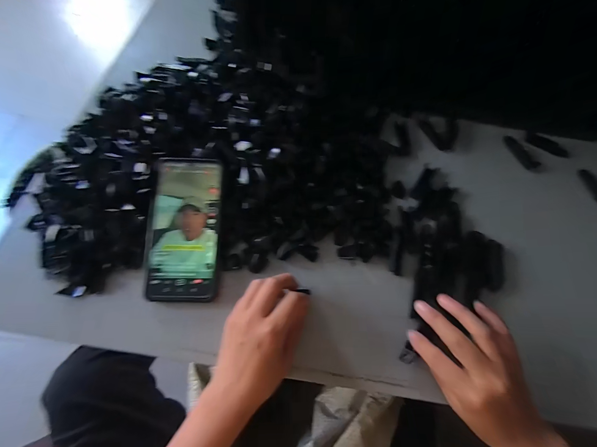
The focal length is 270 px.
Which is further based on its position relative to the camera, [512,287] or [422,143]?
[422,143]

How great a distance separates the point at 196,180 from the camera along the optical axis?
0.323 metres

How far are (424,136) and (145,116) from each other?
403mm

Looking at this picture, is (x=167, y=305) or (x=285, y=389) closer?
(x=167, y=305)

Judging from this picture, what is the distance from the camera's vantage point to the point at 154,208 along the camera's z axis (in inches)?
12.37

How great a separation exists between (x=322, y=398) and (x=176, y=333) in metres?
0.253

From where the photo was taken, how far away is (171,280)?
303mm

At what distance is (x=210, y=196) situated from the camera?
12.62 inches

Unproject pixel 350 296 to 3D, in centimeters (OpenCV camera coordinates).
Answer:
(6.3, 8.8, 32.3)

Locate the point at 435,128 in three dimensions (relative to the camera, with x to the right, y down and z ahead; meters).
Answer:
(0.219, -0.151, 0.424)

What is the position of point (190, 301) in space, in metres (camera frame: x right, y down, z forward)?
(-0.122, 0.088, 0.300)

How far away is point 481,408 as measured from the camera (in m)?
0.228

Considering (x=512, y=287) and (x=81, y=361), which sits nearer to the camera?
(x=512, y=287)

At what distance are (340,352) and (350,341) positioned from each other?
0.055ft

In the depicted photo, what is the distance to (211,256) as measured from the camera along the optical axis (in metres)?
0.306

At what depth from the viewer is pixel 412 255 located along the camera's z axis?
13.19 inches

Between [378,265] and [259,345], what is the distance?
17.3 cm

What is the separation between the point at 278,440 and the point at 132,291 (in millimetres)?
516

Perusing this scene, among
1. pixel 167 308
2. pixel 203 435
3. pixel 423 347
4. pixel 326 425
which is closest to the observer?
pixel 203 435

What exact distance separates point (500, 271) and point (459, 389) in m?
0.164

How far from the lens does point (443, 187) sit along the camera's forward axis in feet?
1.226

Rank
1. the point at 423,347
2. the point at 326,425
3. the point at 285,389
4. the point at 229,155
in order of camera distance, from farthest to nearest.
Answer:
the point at 285,389 → the point at 326,425 → the point at 229,155 → the point at 423,347

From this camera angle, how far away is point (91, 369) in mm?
397
